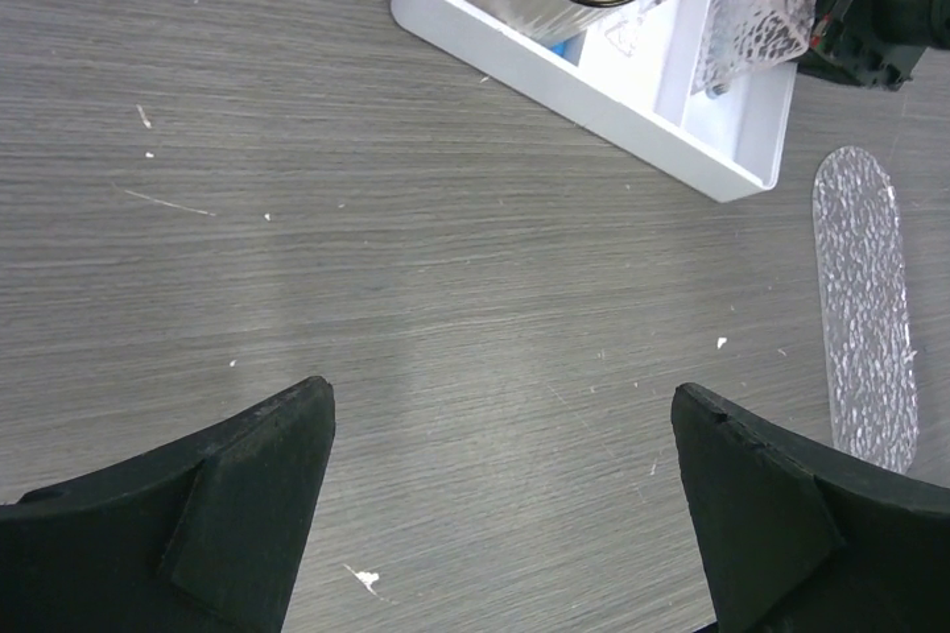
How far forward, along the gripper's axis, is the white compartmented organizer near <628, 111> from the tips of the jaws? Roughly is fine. About 23 cm, forward only.
